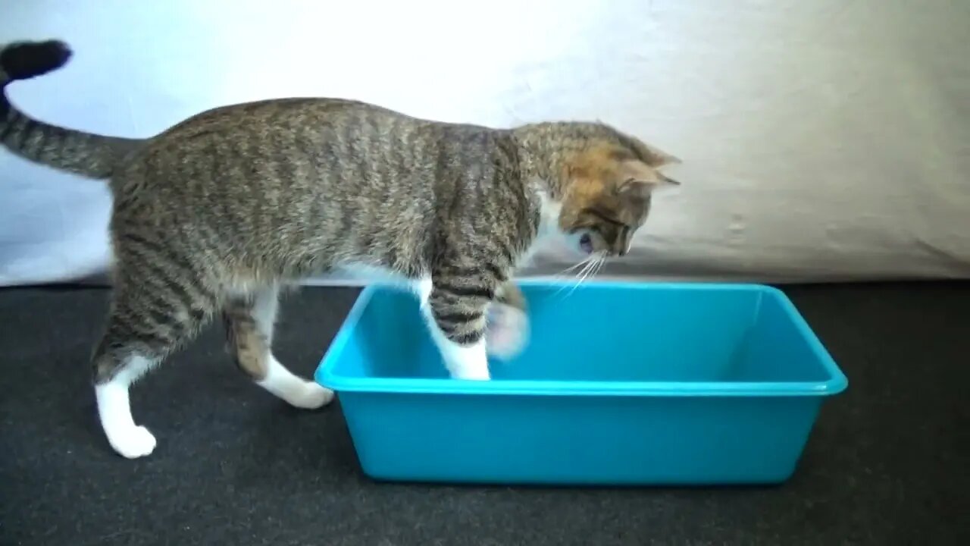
Depth check: which is nearer the camera, point 436,409 or point 856,27? Tell me briefly.
The closer one is point 436,409.

how far away is the blue plastic from the camera in this shot
Answer in mm. Tell me briefly.
900 mm, roughly.

Could you tell me how far apart the blue plastic @ 592,390 and point 856,27 really are (mm)? Tell me briefly.
My estimate is 521 mm.

distance camera point 185,469
Answer in mm. Tell me briefly.
The camera is 995 mm from point 185,469.

430 mm — is point 118,457 closer than that to the camera? (yes/no)
No

